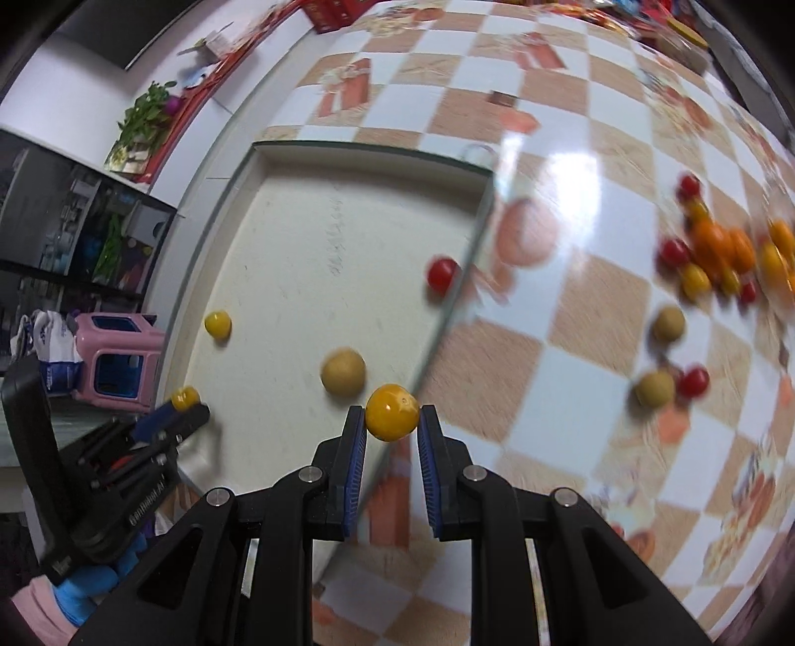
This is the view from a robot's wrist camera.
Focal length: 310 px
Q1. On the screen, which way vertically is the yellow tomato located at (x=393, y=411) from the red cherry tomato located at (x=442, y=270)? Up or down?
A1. Down.

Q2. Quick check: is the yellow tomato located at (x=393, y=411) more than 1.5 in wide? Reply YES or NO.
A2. NO.

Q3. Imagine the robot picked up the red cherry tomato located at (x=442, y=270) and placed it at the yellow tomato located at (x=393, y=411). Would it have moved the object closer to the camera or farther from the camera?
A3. Closer.

